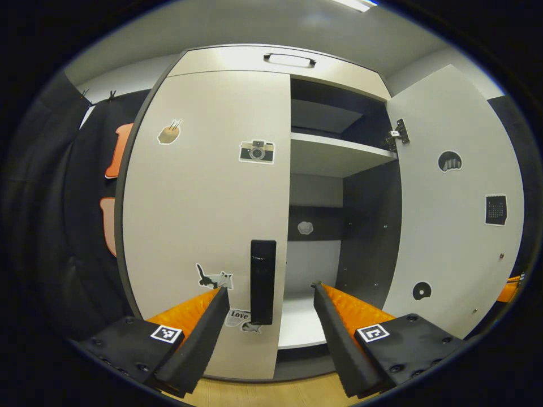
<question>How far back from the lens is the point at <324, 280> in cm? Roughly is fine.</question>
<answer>57 cm</answer>
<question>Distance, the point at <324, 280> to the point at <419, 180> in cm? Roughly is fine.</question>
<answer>49 cm</answer>
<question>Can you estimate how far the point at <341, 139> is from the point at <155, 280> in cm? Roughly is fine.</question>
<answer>69 cm</answer>
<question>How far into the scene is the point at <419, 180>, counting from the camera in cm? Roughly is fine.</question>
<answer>27 cm</answer>
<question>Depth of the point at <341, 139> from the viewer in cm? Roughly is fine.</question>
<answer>58 cm</answer>
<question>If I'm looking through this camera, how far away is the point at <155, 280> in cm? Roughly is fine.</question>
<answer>21 cm</answer>
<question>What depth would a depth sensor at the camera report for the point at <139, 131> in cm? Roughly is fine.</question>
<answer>23 cm</answer>
